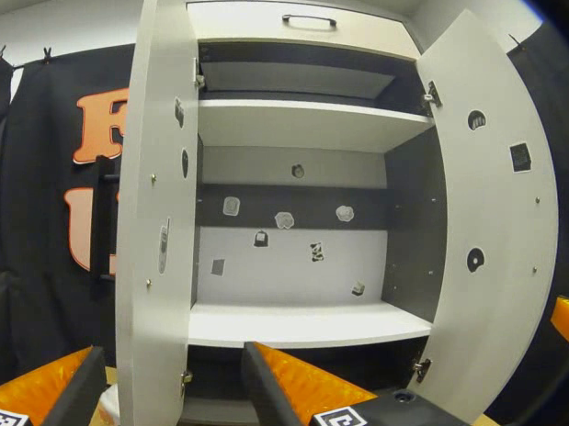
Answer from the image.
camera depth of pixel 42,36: 84 centimeters
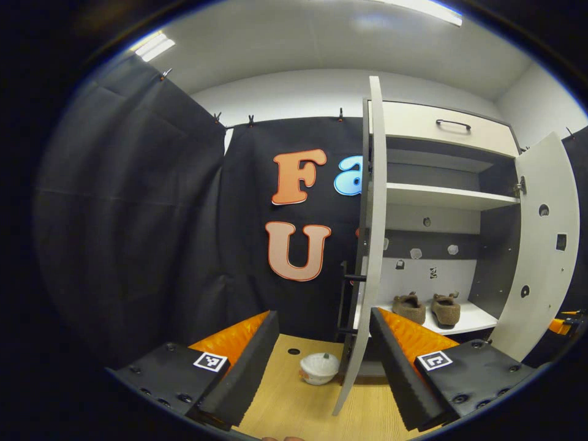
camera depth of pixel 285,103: 118 centimeters
